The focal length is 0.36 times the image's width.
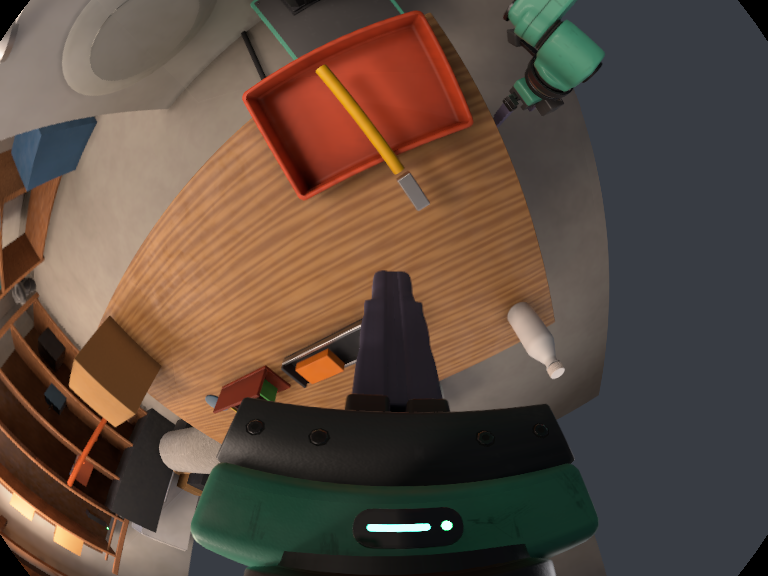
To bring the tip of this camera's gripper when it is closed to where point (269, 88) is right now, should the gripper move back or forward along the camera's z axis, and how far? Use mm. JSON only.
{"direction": "forward", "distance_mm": 120}

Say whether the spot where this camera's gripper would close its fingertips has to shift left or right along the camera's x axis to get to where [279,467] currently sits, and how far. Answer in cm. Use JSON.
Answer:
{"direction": "left", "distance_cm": 2.5}

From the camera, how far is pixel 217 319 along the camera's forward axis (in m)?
0.52

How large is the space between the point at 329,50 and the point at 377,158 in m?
0.17

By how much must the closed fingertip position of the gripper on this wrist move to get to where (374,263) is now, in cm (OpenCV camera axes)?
(-2.1, -3.9, 30.0)

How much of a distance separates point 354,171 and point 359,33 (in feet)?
0.62

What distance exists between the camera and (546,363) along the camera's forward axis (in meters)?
0.42

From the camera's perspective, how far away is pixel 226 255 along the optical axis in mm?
439

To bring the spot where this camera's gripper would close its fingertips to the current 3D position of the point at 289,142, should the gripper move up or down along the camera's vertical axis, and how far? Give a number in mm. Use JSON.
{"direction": "up", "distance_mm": 207}

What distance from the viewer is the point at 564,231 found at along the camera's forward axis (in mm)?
1290

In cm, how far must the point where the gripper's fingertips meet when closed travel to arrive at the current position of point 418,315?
5.2

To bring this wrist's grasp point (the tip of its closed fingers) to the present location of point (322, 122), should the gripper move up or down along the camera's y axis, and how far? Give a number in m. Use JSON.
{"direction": "up", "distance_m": 0.230}

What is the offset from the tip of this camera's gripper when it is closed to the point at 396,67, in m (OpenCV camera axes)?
(0.013, -0.301, 0.126)

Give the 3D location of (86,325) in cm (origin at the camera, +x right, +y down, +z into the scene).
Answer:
(-277.9, 35.0, 146.1)

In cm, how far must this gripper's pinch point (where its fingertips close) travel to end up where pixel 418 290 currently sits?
34.0

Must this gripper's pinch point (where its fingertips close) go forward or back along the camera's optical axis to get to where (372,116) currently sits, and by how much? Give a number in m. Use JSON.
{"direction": "forward", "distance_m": 0.165}

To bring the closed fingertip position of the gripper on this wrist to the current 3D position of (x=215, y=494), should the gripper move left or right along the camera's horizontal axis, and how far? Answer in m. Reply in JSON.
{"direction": "left", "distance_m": 0.036}

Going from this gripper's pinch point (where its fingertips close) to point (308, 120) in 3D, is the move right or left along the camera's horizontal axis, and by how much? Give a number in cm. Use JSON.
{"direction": "left", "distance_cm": 11.1}

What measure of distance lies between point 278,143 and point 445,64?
24.8cm

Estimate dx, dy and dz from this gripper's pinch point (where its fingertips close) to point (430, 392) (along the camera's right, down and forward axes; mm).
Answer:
(10, 35, -89)
